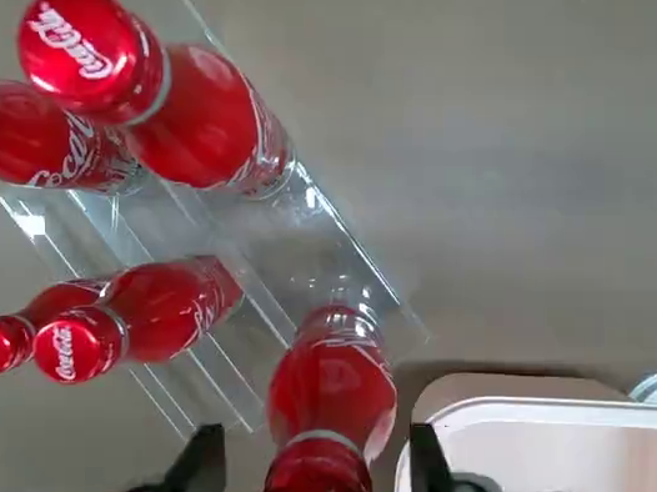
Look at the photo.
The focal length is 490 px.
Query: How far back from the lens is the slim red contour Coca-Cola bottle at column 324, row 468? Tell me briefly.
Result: I'd estimate 11.7 cm.
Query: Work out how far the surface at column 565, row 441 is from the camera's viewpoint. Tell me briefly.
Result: Roughly 43.3 cm from the viewpoint.
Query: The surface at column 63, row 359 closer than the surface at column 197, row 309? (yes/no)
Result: yes
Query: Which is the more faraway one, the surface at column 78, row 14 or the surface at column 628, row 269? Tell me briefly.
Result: Probably the surface at column 628, row 269.
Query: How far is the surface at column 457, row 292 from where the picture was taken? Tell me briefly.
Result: I'd estimate 43.6 cm.
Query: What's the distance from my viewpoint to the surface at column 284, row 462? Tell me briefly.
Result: Depth: 12.2 cm.
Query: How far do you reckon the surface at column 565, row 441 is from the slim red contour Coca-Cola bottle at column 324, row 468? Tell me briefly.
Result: Best guess: 40.6 cm.
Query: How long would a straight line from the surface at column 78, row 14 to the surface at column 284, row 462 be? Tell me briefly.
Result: Estimated: 11.7 cm.
